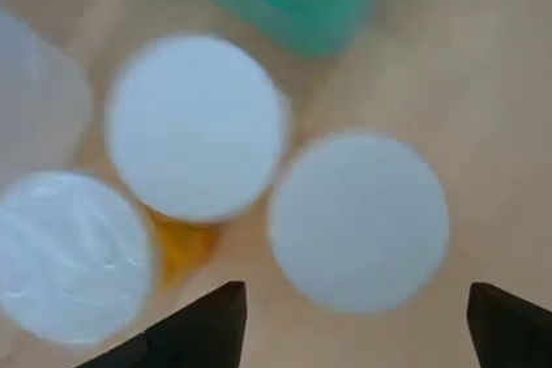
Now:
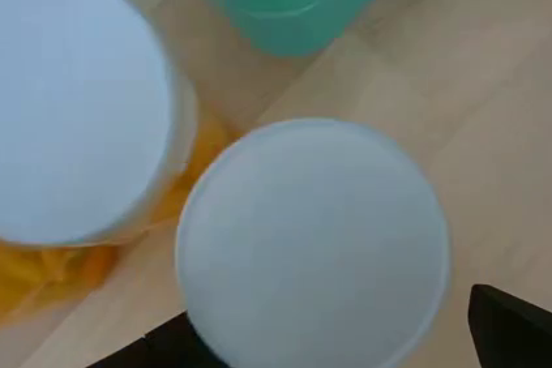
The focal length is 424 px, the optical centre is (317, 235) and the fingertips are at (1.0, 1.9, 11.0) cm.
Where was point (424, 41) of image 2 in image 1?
[424, 24]
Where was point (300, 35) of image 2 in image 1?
[325, 36]
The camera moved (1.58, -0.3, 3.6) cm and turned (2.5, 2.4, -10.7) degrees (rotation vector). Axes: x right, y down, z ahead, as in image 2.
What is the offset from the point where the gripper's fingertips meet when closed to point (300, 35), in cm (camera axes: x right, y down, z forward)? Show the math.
Match in image 1: (325, 36)
Lens distortion: small
Without the rotation = (325, 36) rotated by (-2.5, -2.4, 10.7) degrees = (342, 62)
Shift in x = 342 − 300 = 42 px
Pixels from centre = 342 − 317 = 25 px
Depth = (focal length × move right − pixels from centre × move ahead) ÷ shift = (424 × 1.58 − 25 × 3.6) ÷ 42 = (669.92 − 90) ÷ 42 = 579.92 ÷ 42 = 13.8 cm
Right of the camera = (x − centre x) × depth ÷ focal length = (300 − 317) × 13.8 ÷ 424 = -0.6 cm
Down from the camera = (y − centre y) × depth ÷ focal length = (35 − 235) × 13.8 ÷ 424 = -6.5 cm
Offset = (right, down, depth) − fingertips = (-0.6, -6.5, 13.8) − (1.0, 1.9, 11.0) = (-1.6, -8.4, 2.8) cm
Between the fingers? no
